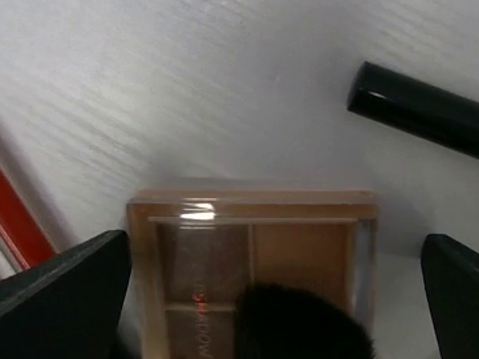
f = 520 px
Which side of centre, right or left, is the only one the black cap seen at (427,111) is absent from?
a: right
b: left
b: left
Which way should the black cap seen at (427,111) be pushed to move it toward the middle of the photo, left or right?
a: right
b: left
b: left
Suppose the image is mirrored top-to-bottom; is the black cap seen at (427,111) then positioned lower in it than the brown eyeshadow palette?
a: yes
b: no
a: yes
